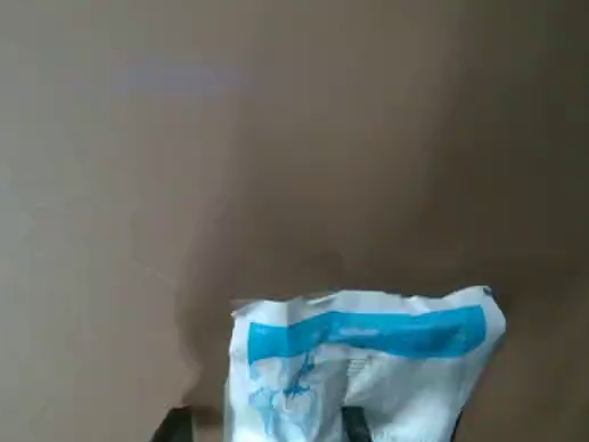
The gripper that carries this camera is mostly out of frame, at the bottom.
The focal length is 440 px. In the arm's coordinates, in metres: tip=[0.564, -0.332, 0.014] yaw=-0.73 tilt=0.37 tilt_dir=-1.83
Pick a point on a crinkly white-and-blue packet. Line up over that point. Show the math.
Crinkly white-and-blue packet: at (353, 392)
Spot straight below the gripper: (269, 424)
Error right in the image: about 0.027 m
Error up in the image: about 0.020 m
Image right, in the arm's axes = (cos(yaw), sin(yaw)) = (cos(-0.73), sin(-0.73)) = (0.745, -0.667)
Image up, in the arm's axes = (-sin(yaw), cos(yaw)) = (0.667, 0.745)
Move = error right * image right + error up * image up = 0.027 * (0.745, -0.667) + 0.020 * (0.667, 0.745) = (0.033, -0.003) m
Target = tip + move = (0.564, -0.332) + (0.033, -0.003) = (0.597, -0.335) m
Length of the move = sqrt(0.033^2 + (-0.003)^2) = 0.033 m
Lined up already (within 0.02 m)? 0.033 >= 0.02, so no
